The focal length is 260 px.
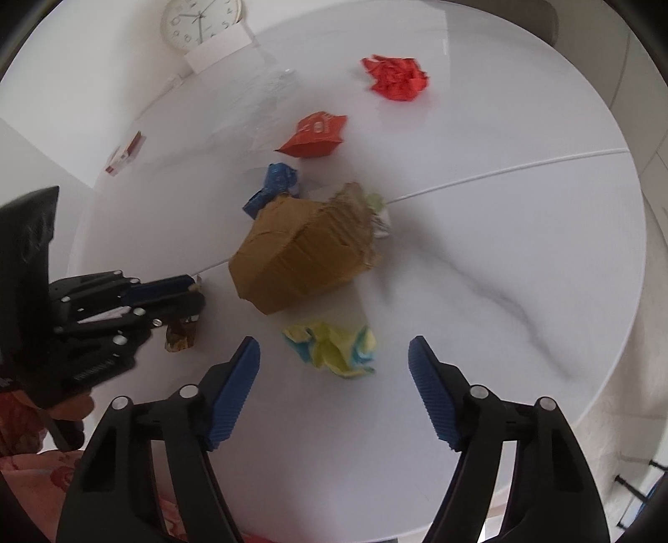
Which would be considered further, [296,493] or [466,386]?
[296,493]

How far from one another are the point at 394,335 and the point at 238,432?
0.426 ft

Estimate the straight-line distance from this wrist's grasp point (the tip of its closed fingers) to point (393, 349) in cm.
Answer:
3.7

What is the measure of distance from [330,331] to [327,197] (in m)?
0.11

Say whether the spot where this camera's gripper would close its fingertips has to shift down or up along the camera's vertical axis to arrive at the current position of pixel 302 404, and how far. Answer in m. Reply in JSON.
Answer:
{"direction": "down", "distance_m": 0.044}

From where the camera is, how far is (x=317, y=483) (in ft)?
0.41

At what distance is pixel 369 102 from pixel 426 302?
0.21 meters

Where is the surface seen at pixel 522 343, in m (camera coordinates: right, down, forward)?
(0.112, 0.040, 0.118)

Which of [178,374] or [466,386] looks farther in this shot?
[178,374]

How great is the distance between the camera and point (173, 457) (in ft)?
0.14

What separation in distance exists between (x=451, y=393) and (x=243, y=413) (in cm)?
14.4

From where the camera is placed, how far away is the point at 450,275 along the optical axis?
146mm

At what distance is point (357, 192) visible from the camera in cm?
12.6

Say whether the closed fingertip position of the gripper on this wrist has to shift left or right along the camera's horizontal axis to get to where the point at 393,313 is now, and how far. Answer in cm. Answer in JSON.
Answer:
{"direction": "right", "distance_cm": 3.5}

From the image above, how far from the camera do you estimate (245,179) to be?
22.8 centimetres

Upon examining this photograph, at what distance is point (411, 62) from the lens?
0.17 meters

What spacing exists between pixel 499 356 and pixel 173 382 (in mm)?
249

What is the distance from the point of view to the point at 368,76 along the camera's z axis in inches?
9.33

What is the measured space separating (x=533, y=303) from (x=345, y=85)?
28.8cm

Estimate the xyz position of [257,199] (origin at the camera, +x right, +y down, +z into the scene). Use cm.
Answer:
(-5.5, -5.5, 17.6)

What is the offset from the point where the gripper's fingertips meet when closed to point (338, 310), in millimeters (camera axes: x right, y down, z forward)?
(3, -15, 30)

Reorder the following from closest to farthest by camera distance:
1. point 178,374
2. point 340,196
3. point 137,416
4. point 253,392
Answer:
1. point 137,416
2. point 340,196
3. point 253,392
4. point 178,374

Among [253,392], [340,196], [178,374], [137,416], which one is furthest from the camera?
[178,374]

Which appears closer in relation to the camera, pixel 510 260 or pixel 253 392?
pixel 510 260

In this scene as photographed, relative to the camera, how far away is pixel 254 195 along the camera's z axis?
0.703ft

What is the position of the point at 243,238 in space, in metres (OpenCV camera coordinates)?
(-0.074, -0.030, 0.203)

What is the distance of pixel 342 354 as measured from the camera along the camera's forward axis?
0.393ft
